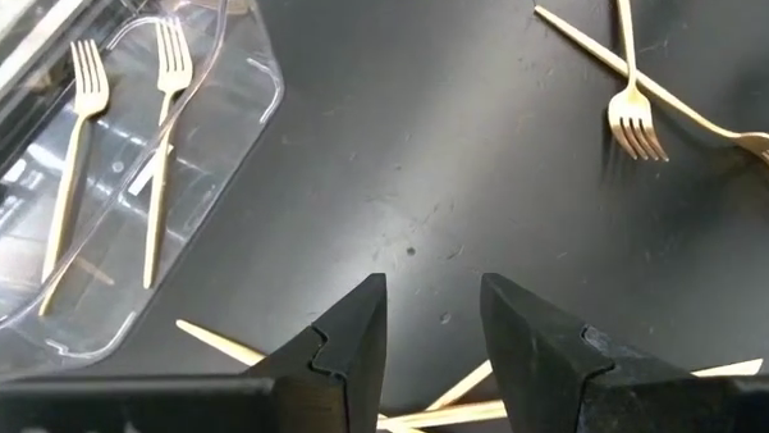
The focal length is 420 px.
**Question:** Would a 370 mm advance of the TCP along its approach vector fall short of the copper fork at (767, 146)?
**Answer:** No.

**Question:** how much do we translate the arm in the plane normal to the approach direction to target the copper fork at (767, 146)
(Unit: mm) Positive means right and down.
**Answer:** 216, -12

